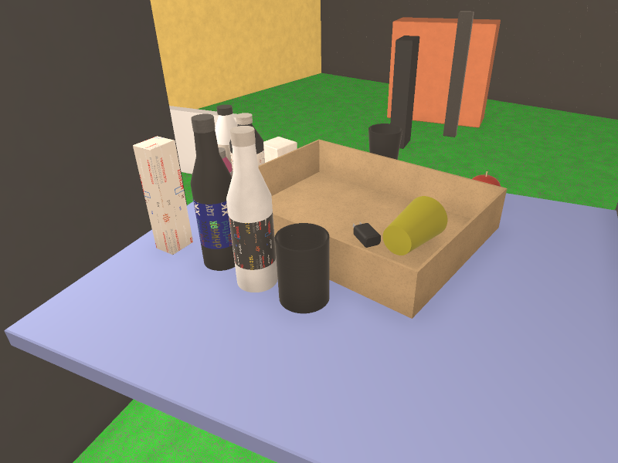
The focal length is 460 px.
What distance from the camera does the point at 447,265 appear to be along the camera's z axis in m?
0.652

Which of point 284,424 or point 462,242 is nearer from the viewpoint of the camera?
point 284,424

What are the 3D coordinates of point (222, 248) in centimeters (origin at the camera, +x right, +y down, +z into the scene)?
(-13.0, 2.6, 69.4)

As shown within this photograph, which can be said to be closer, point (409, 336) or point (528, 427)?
point (528, 427)

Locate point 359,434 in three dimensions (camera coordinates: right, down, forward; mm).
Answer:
(51, 204, 464)

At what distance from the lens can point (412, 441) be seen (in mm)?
456

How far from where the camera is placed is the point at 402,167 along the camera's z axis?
87.6cm

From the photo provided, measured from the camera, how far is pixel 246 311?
0.630m

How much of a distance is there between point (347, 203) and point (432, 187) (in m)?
0.161

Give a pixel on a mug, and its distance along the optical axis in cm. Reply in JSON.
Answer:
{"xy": [303, 267], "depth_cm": 58.4}

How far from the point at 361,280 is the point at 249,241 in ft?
0.533

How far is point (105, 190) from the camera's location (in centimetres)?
106.1

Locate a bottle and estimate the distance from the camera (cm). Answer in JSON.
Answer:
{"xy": [250, 216], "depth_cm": 60.1}

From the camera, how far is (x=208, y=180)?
2.100ft

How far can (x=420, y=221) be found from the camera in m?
0.705

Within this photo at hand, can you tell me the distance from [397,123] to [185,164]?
4.215ft

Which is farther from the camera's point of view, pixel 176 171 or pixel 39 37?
pixel 39 37

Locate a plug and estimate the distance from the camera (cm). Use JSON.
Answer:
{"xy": [366, 234], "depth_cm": 74.8}

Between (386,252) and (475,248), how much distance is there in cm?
14.0

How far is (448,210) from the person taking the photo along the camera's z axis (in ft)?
2.788
